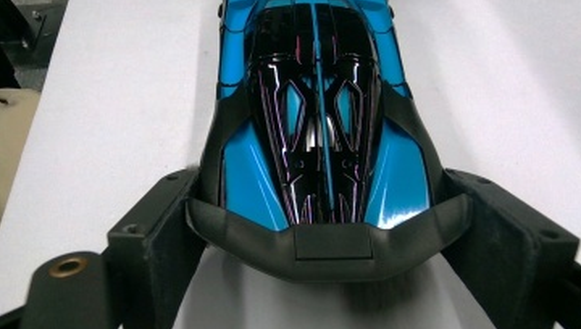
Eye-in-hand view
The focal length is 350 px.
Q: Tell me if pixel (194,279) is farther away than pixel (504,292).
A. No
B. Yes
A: B
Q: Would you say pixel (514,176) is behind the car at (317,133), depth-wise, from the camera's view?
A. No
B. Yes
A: B
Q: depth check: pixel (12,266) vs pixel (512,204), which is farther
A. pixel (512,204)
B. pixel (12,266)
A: B
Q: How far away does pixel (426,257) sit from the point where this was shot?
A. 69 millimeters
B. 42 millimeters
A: A
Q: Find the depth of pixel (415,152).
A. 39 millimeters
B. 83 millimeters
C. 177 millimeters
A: B
